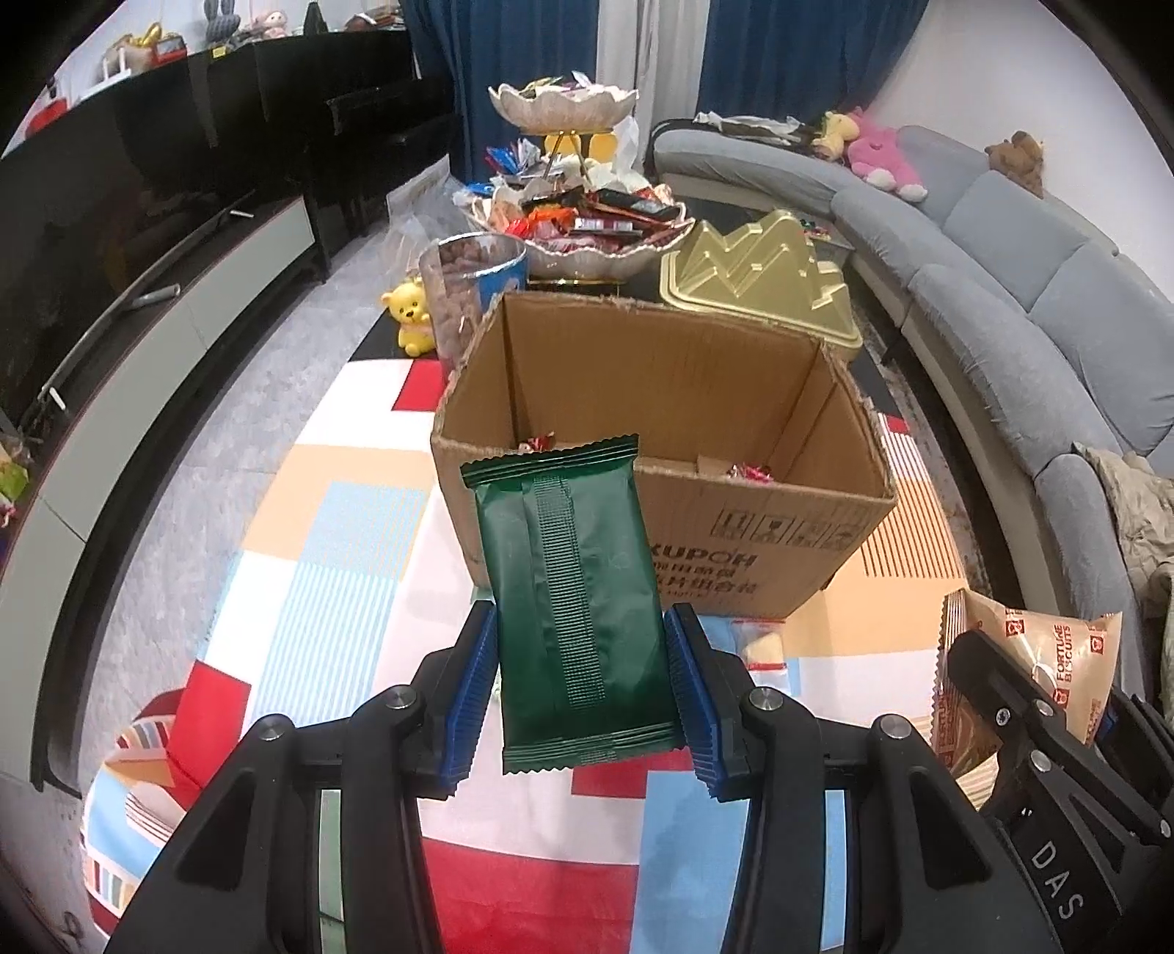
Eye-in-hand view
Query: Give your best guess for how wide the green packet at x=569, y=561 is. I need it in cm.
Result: Just about 4.3 centimeters.
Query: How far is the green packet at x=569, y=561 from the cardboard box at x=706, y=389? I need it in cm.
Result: Roughly 24.7 centimeters in a straight line.
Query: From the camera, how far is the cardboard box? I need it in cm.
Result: Estimated at 32.5 centimeters.
